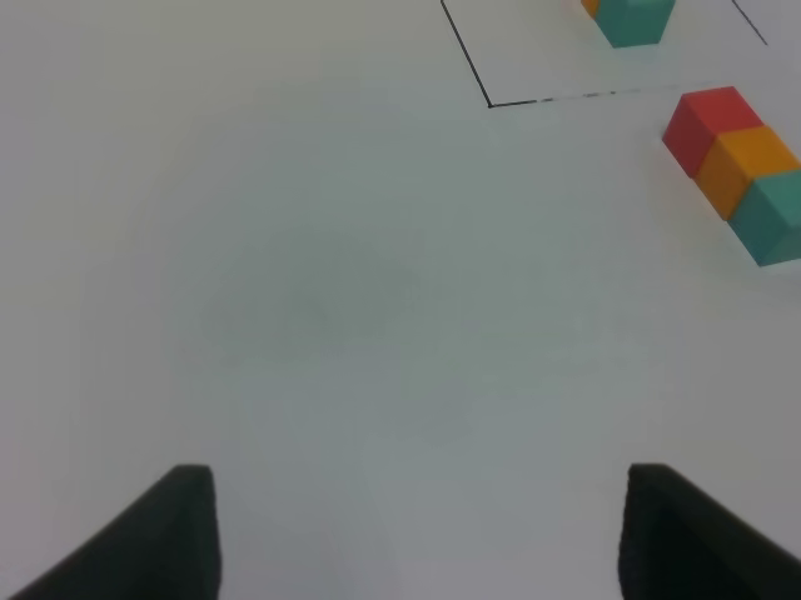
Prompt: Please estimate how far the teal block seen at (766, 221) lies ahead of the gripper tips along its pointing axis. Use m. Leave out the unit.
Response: 0.322

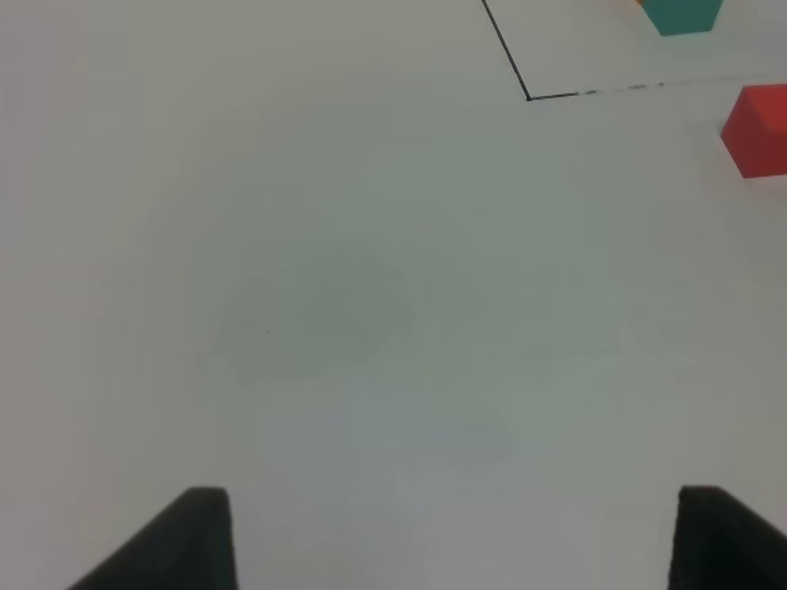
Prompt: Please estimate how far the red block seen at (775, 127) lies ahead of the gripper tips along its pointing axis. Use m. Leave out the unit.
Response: 0.369

